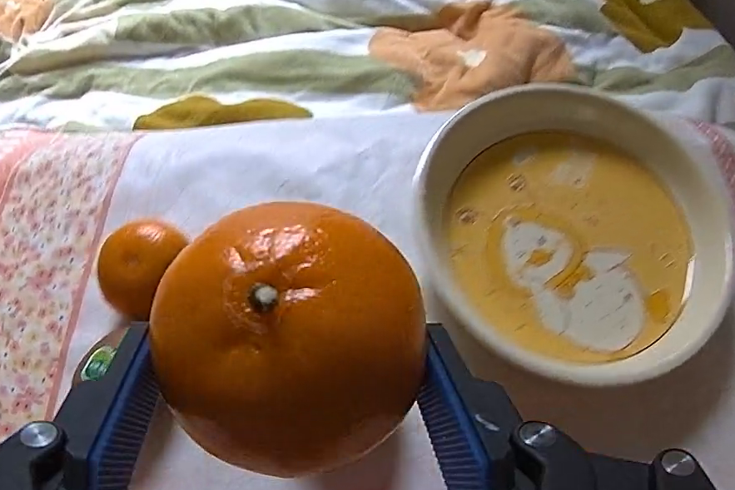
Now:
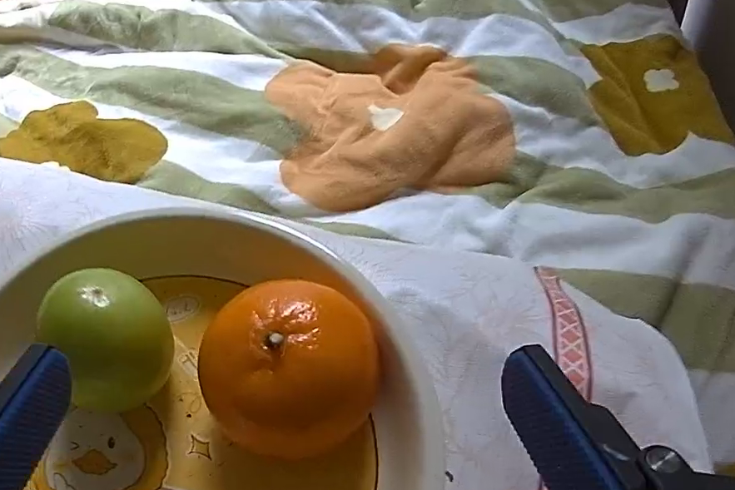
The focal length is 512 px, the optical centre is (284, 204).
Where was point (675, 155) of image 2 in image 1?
[678, 45]
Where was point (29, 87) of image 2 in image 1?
[122, 98]
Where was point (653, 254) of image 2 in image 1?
[693, 110]
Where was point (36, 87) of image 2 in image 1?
[130, 96]
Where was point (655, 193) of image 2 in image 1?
[675, 73]
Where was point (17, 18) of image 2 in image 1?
[77, 40]
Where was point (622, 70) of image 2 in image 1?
out of view
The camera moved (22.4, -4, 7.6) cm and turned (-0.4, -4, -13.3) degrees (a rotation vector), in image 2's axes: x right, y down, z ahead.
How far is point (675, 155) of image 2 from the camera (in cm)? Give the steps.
Same point in image 1: (678, 45)
Lens distortion: too large to triangulate
Depth ≈ 41.9 cm
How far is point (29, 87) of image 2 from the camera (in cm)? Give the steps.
Same point in image 1: (122, 98)
Lens distortion: too large to triangulate
Depth ≈ 66.8 cm
